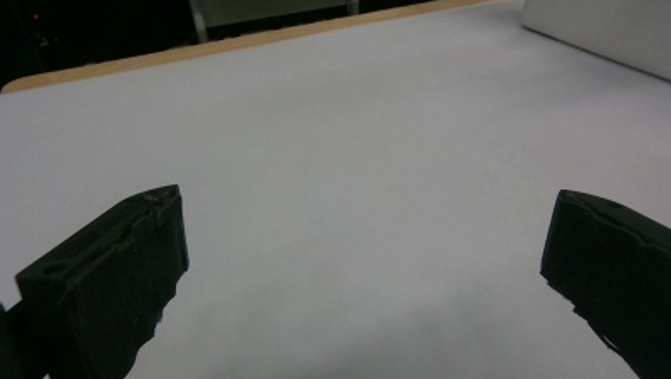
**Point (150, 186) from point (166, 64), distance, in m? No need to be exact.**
0.21 m.

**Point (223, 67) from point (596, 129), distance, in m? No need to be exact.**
0.34 m.

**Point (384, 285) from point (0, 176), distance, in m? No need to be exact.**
0.27 m.

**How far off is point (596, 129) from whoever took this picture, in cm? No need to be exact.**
29 cm.

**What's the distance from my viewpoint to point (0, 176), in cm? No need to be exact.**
25 cm.

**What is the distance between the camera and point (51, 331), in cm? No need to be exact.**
6 cm.

